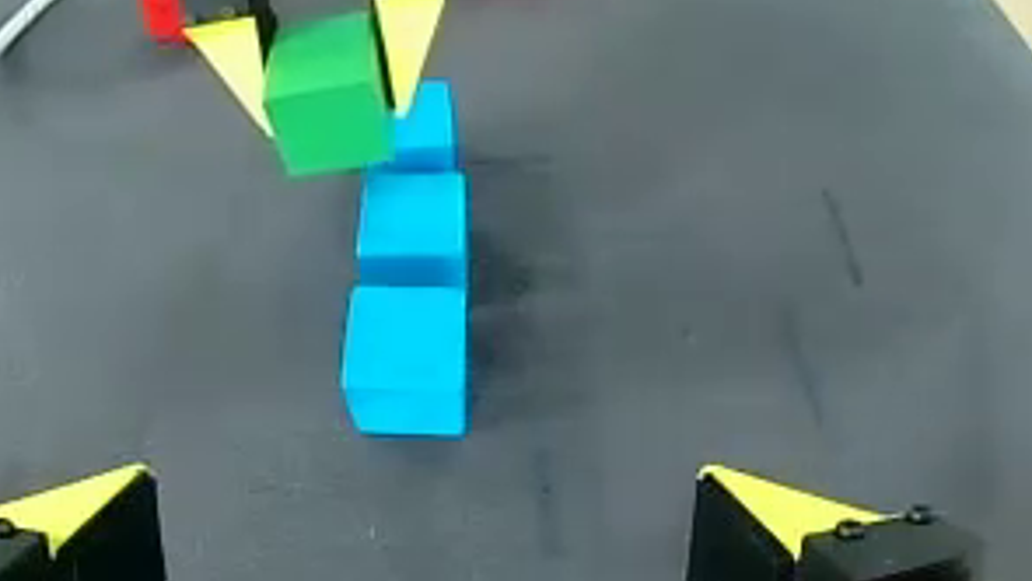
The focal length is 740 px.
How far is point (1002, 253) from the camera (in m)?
0.224
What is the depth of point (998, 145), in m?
0.259
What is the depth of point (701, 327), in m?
0.215
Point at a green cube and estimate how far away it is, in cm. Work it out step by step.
Pixel: (327, 106)
Opposite edges: (266, 108), (383, 86)
Size in pixels = √((383 − 266)² + (108 − 86)²) = 119 px
True size ≈ 3.1 cm
Distance from the camera = focal length × true size / size in pixels = 740 × 3.1 / 119 = 19.3 cm
